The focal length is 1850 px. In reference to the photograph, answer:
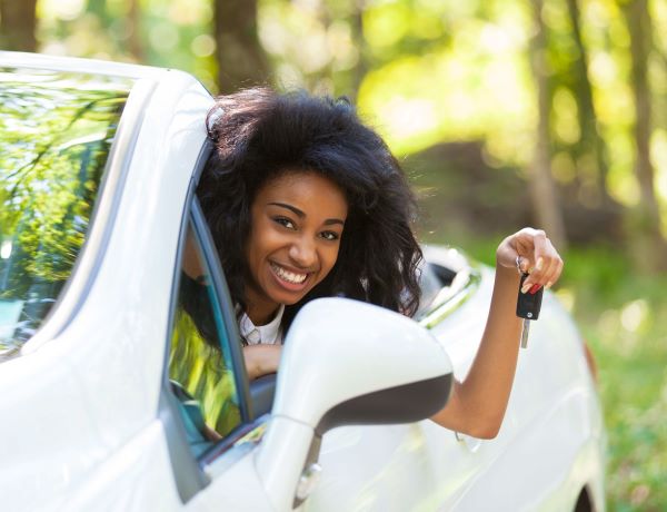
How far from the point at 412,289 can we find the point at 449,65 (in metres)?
34.7

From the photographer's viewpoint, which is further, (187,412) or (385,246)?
(385,246)

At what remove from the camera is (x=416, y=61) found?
37.2 meters

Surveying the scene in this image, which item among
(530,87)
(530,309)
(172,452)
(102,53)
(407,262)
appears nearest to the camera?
(172,452)

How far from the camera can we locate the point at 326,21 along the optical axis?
26646 mm

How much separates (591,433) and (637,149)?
60.6ft

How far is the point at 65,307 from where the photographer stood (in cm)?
247

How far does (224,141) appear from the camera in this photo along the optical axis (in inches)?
138

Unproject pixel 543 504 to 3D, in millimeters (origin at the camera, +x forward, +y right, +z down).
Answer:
(4072, 462, 547)

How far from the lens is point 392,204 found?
409 cm

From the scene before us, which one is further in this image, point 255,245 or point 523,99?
point 523,99

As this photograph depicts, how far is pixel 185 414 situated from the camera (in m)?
2.53

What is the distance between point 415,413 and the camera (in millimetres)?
2518

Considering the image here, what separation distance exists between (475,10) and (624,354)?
2174 cm

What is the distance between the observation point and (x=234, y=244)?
145 inches

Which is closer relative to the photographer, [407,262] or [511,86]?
[407,262]

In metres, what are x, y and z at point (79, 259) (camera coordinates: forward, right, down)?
(2.60, -0.36, 0.01)

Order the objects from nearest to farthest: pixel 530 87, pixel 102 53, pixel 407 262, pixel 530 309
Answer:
pixel 530 309 < pixel 407 262 < pixel 102 53 < pixel 530 87

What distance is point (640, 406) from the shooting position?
10.6 metres

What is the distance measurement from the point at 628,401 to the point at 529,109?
28.3 metres

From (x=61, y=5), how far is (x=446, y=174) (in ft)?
22.1

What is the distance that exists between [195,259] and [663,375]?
976 cm

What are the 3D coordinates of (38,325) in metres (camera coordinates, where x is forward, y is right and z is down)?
(2.49, -0.40, 0.09)
